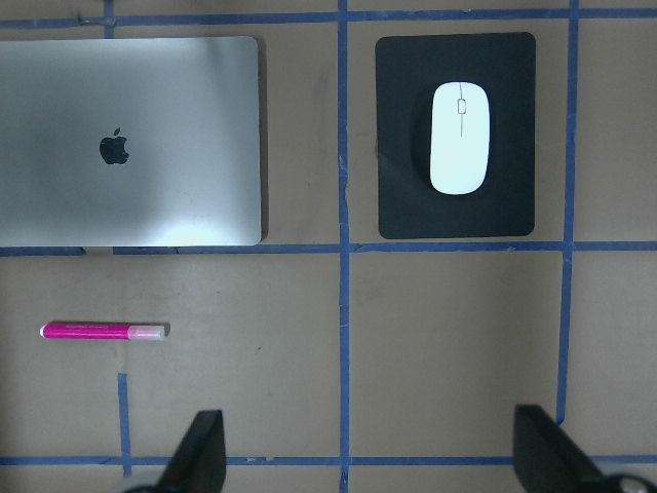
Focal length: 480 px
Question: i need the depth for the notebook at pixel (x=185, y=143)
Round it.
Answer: 50 cm

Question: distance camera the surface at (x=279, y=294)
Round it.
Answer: 52 cm

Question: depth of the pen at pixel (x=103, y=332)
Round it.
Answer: 52 cm

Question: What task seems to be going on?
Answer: The gripper seems to be arranging desk items on a taped grid.

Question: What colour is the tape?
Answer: The tape is blue.

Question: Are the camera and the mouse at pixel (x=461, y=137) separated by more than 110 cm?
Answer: no

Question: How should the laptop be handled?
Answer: Gently, keeping it level

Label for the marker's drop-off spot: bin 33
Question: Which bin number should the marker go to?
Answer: Bin 33

